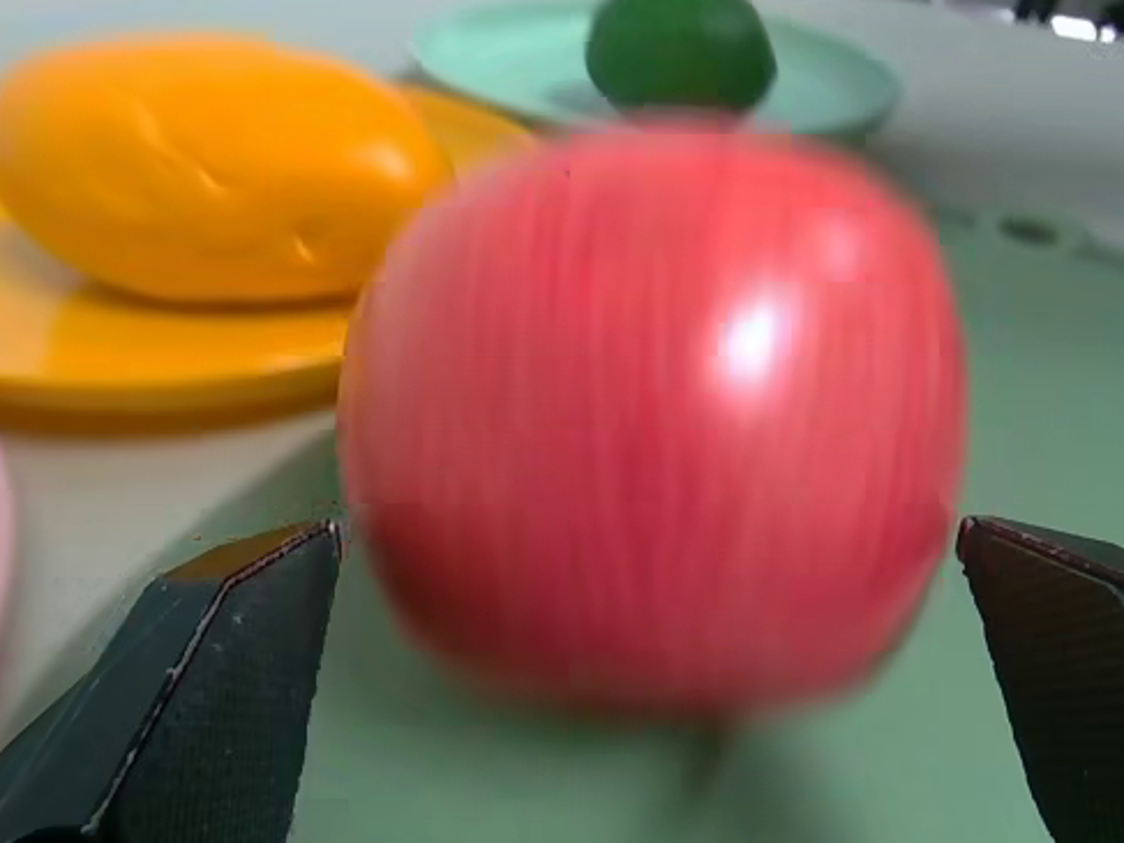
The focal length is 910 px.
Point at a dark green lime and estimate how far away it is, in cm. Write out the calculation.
Position in the image: (679, 40)
Endpoints: (589, 41), (769, 41)
Apparent size = 769 - 589 = 180 px
Physical size: about 6.2 cm
Depth = focal length * physical size / apparent size = 910 * 6.2 / 180 = 31.3 cm
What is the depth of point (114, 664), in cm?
6.8
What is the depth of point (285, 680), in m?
0.085
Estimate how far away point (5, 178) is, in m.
0.189
